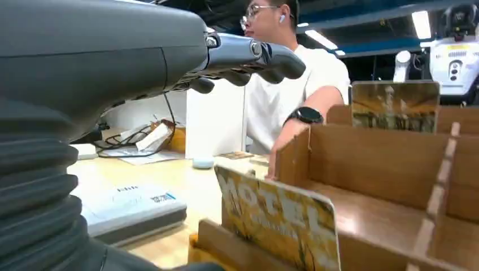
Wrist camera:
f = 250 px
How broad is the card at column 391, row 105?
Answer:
0.033 m.
